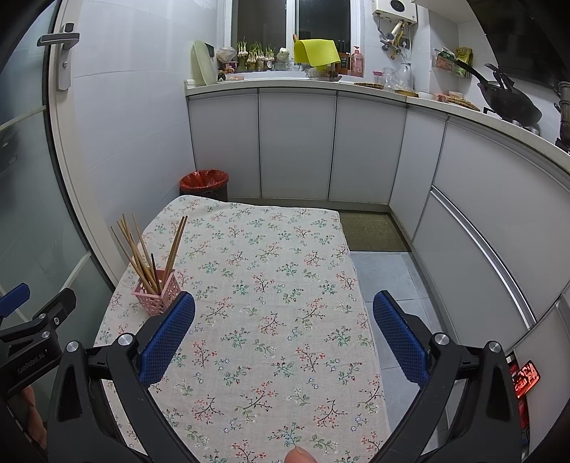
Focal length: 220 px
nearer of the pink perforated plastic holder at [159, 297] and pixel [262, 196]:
The pink perforated plastic holder at [159, 297].
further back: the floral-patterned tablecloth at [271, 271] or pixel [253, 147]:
Pixel [253, 147].
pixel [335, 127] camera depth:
103.1 centimeters.
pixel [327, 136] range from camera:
106.4 centimeters.
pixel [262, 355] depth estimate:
35.2 centimeters.
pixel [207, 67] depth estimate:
98.7 centimeters.
